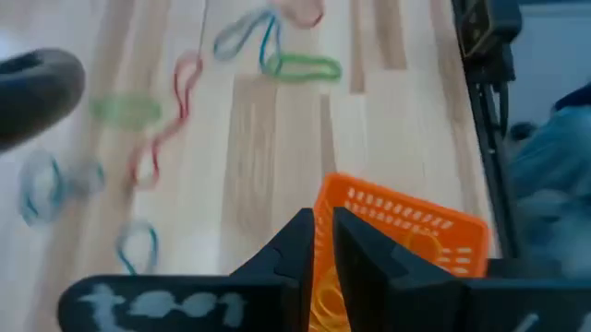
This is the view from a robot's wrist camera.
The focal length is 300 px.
Camera-to-bin range, in cm? Return JSON. Answer: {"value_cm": 23.7}
Estimate the distance that separates the point at (51, 211) and the point at (152, 219). I need it in cm. Return JSON. Answer: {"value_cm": 10.4}
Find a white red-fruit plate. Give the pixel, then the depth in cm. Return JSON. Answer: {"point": null, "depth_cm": null}
